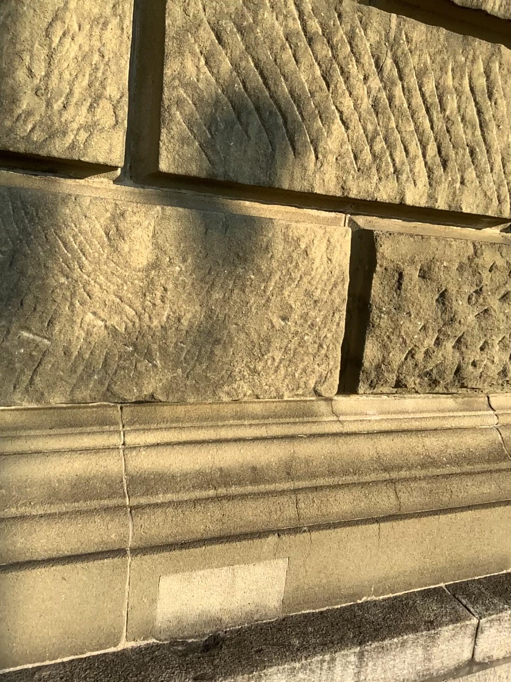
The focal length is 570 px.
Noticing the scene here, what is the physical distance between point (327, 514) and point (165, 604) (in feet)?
1.45

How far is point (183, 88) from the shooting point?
119 centimetres

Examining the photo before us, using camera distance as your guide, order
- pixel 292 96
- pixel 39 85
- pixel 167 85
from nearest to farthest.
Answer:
pixel 39 85 → pixel 167 85 → pixel 292 96

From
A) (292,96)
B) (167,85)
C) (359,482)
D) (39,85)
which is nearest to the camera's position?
(39,85)

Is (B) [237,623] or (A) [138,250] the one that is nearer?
(A) [138,250]

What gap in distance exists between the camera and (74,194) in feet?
3.85

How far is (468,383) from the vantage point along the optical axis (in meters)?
1.67

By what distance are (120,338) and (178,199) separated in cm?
34

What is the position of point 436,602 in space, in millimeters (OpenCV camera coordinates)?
(487, 718, 1518)

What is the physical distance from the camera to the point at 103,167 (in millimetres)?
1227

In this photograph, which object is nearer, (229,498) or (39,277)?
(39,277)

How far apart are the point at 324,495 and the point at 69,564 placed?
62 cm

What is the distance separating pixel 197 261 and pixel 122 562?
677 millimetres

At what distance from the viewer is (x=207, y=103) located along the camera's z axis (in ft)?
3.99

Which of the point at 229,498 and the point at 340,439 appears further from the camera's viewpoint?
the point at 340,439

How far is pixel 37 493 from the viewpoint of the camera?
1.20m

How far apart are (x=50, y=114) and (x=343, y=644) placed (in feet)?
4.37

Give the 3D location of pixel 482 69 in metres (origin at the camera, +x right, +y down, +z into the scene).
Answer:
(0.60, -0.69, 1.49)

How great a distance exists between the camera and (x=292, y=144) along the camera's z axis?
1308mm

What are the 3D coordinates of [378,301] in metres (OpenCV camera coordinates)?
(0.32, -0.09, 1.49)

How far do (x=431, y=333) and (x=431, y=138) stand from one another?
52 centimetres

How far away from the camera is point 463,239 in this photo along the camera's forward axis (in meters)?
1.55

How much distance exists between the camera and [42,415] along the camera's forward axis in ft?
4.19
